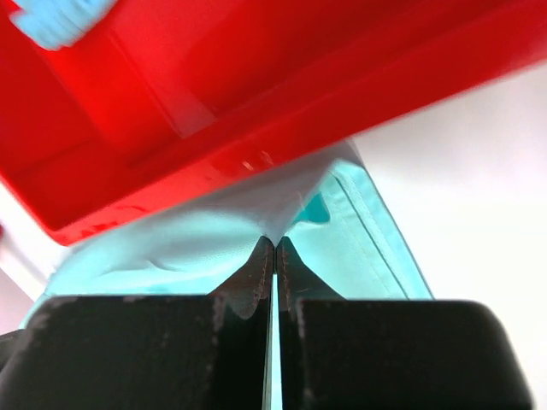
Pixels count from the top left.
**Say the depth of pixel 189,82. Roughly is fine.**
Depth: 0.20m.

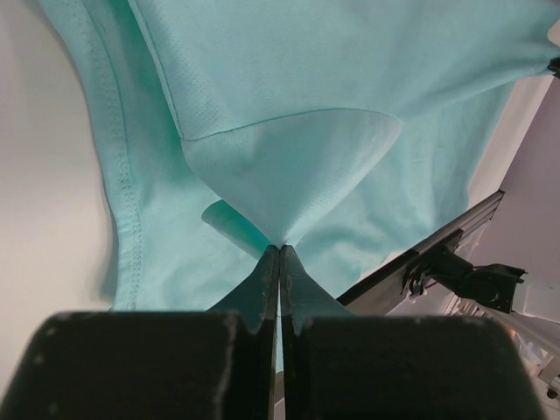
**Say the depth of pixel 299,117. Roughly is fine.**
Depth: 0.24m.

